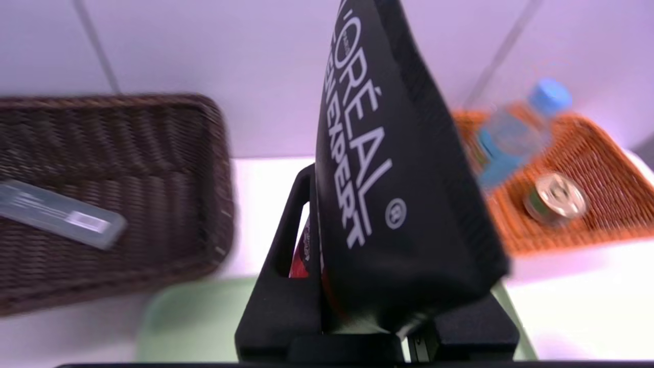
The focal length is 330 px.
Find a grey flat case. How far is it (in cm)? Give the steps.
Pixel: (56, 214)
Edges: (53, 233), (65, 196)
Size in the image = √((65 − 53)² + (233 − 196)²) = 39 px
Real size ≈ 3.9 cm
Depth = focal length × real size / size in the image = 330 × 3.9 / 39 = 33.0 cm
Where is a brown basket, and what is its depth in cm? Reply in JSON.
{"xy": [168, 168], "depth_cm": 38.7}
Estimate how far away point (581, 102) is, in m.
0.455
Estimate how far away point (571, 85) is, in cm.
42.3
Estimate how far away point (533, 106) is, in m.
0.323
